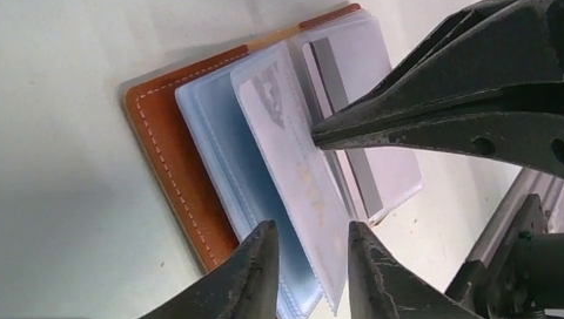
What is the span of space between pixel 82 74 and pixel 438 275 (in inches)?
9.52

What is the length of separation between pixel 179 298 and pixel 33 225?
61 millimetres

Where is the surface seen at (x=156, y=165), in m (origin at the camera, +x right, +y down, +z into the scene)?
(-0.038, 0.002, 0.159)

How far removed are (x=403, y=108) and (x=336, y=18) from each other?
8.8cm

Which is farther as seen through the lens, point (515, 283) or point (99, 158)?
point (515, 283)

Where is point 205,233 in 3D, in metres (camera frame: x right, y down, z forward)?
(-0.025, 0.025, 0.168)

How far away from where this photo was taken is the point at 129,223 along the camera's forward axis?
15.2 cm

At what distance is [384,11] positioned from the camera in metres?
0.301

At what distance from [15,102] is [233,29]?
89mm

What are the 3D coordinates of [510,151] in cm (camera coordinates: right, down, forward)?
(7.0, -0.2, 15.0)

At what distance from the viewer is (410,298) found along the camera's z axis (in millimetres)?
86

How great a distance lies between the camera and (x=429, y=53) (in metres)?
0.195

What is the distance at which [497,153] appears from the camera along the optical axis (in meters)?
0.155

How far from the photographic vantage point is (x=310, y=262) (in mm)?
180

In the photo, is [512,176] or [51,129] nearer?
[51,129]

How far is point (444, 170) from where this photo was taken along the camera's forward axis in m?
0.336

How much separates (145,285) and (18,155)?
51mm

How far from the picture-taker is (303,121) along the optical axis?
0.207 metres

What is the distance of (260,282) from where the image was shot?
10.2cm

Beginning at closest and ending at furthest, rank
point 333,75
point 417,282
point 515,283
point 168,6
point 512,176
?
1. point 417,282
2. point 168,6
3. point 333,75
4. point 515,283
5. point 512,176

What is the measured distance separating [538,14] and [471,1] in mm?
348

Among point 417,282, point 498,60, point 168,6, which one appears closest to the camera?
point 417,282
